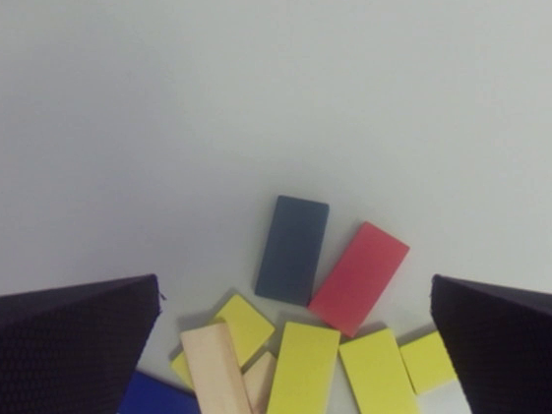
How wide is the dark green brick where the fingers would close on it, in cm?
approximately 2.2 centimetres
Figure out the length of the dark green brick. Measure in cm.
approximately 4.2 centimetres
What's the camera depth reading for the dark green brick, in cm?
approximately 17.8 centimetres
